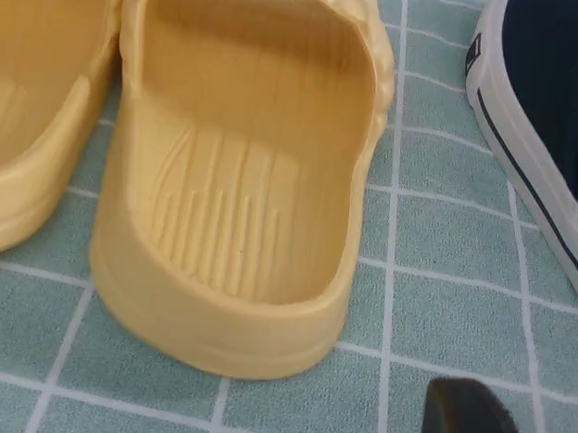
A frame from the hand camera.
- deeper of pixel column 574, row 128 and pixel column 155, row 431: pixel column 574, row 128
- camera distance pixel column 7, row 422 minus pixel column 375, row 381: -4.3 centimetres
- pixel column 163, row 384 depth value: 26.3 centimetres
